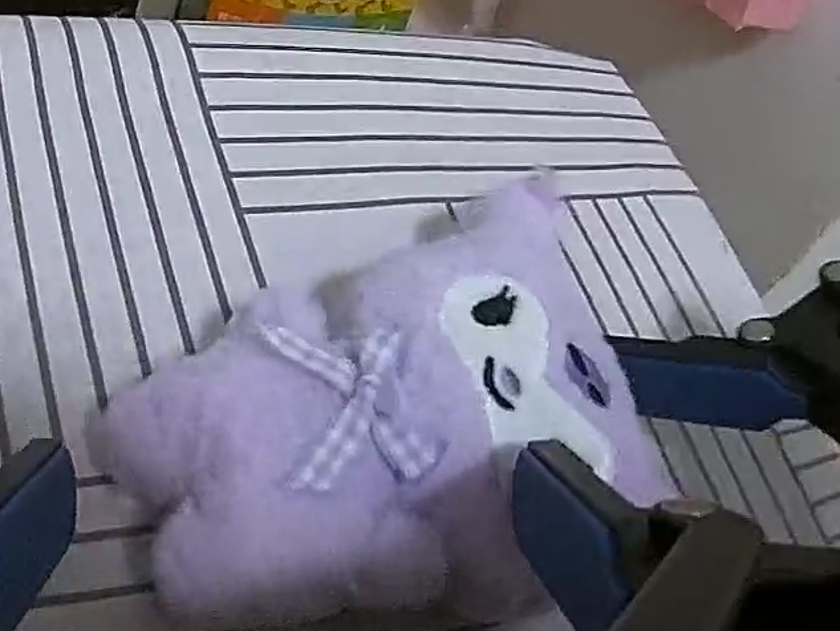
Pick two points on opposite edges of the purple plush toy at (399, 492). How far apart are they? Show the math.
Physical size: about 6.0 cm
Opposite edges: (317, 300), (450, 609)
Size in pixels = sqrt((450 - 317)^2 + (609 - 300)^2) = 336 px
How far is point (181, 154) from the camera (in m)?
0.23
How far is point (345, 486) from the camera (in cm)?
15.3
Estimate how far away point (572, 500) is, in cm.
12.4
